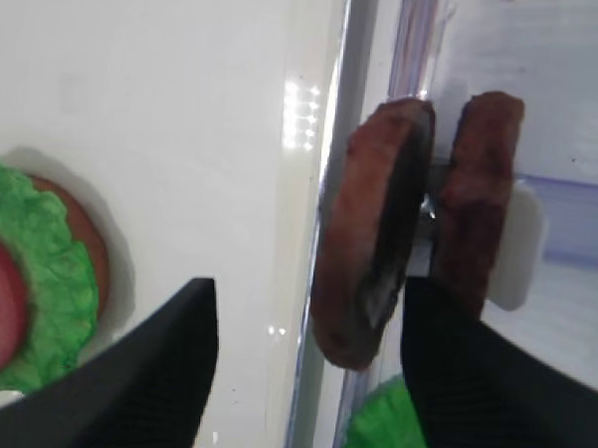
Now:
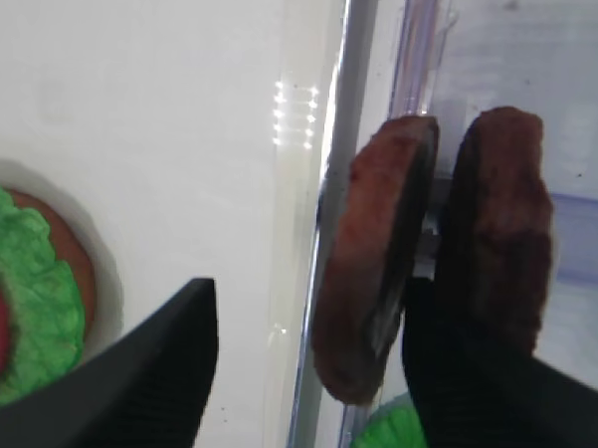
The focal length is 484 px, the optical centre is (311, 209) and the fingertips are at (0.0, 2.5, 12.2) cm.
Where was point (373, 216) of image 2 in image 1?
[367, 187]
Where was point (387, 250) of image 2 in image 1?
[379, 218]
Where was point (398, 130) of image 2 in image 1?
[393, 110]
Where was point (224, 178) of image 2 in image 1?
[230, 165]
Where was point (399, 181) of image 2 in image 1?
[392, 156]
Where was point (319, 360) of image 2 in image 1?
[318, 326]
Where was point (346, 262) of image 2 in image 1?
[342, 230]
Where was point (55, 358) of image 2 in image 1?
[70, 335]
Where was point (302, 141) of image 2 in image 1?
[305, 129]
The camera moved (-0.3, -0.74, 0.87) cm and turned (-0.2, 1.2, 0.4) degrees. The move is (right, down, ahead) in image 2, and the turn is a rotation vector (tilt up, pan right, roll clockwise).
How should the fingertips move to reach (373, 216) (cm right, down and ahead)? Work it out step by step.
Same point in image 1: (367, 187)
Lens distortion: small
Without the rotation = (367, 187) rotated by (0.2, -1.2, -0.4) degrees = (357, 185)
Disparity in y = 185 − 216 = -31 px
Pixels from centre = 185 − 209 = -24 px
Depth = (focal length × move down − pixels from centre × move ahead) / disparity = (484 × (-0.74) − (-24) × 0.87) / (-31) = (-358.16 − (-20.88)) / (-31) = -337.28 / (-31) = 10.9 cm
Right of the camera = (x − centre x) × depth / focal length = (373 − 311) × 10.9 / 484 = 1.4 cm
Down from the camera = (y − centre y) × depth / focal length = (216 − 209) × 10.9 / 484 = 0.2 cm
From the fingertips = (right, down, depth) − fingertips = (1.4, 0.2, 10.9) − (0.0, 2.5, 12.2) = (1.4, -2.3, -1.3) cm
Between the fingers? no
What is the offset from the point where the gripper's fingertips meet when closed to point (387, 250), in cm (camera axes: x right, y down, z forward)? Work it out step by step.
Same point in image 1: (379, 218)
Lens distortion: small
Without the rotation = (379, 218) rotated by (0.2, -1.2, -0.4) degrees = (369, 216)
Disparity in y = 216 − 250 = -34 px
Pixels from centre = 216 − 209 = 7 px
Depth = (focal length × move down − pixels from centre × move ahead) / disparity = (484 × (-0.74) − 7 × 0.87) / (-34) = (-358.16 − 6.09) / (-34) = -364.25 / (-34) = 10.7 cm
Right of the camera = (x − centre x) × depth / focal length = (387 − 311) × 10.7 / 484 = 1.7 cm
Down from the camera = (y − centre y) × depth / focal length = (250 − 209) × 10.7 / 484 = 0.9 cm
From the fingertips = (right, down, depth) − fingertips = (1.7, 0.9, 10.7) − (0.0, 2.5, 12.2) = (1.7, -1.6, -1.5) cm
Between the fingers? no
